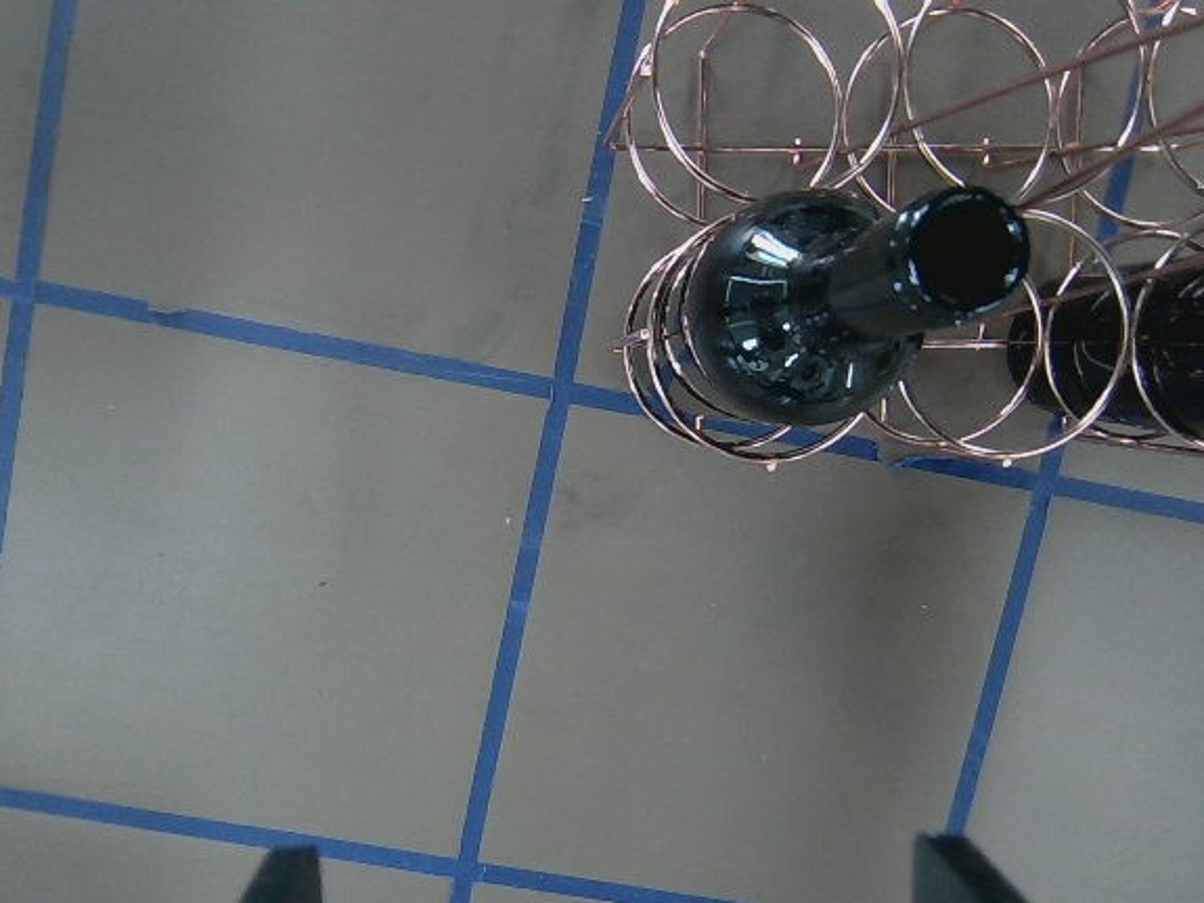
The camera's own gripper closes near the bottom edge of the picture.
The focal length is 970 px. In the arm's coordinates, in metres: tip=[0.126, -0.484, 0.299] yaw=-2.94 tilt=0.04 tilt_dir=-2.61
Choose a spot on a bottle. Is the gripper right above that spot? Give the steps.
Bottle: at (815, 298)
Spot straight below the gripper: (541, 575)
Error right in the picture ~ 0.068 m
Error up in the picture ~ 0.104 m
Picture right, in the arm's axes = (cos(yaw), sin(yaw)) = (cos(-2.94), sin(-2.94)) = (-0.980, -0.200)
Picture up, in the arm's axes = (-sin(yaw), cos(yaw)) = (0.200, -0.980)
Move = error right * picture right + error up * picture up = 0.068 * (-0.980, -0.200) + 0.104 * (0.200, -0.980) = (-0.046, -0.116) m
Goal = tip + move = (0.126, -0.484) + (-0.046, -0.116) = (0.080, -0.600) m
Distance to move = sqrt((-0.046)**2 + (-0.116)**2) = 0.125 m
Lined up (within 0.02 m)? 0.125 >= 0.02, so no
